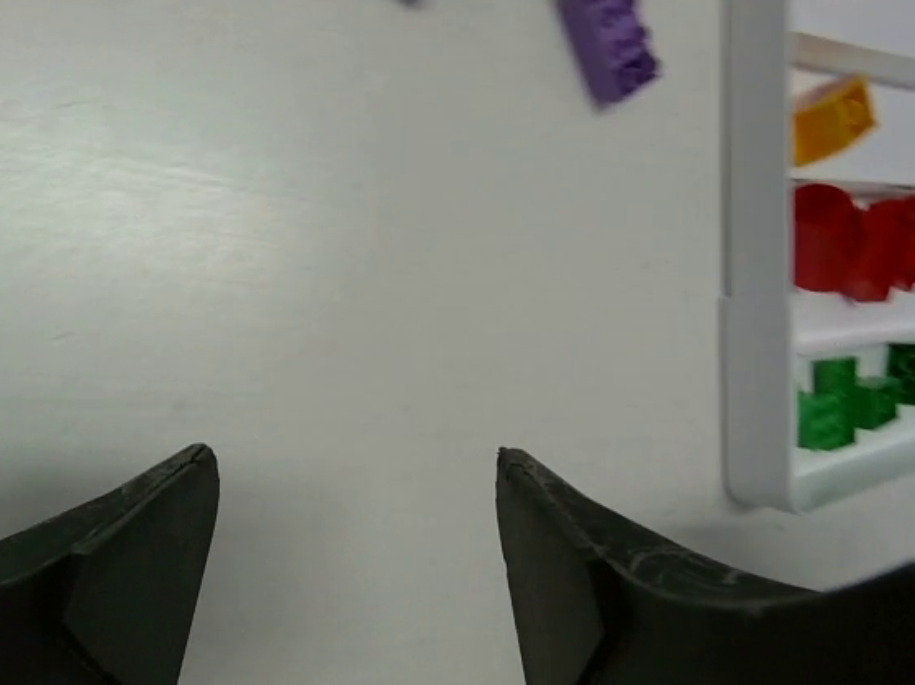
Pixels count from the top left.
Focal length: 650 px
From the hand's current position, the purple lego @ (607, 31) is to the right.
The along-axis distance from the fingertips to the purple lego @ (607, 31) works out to 0.254 metres.
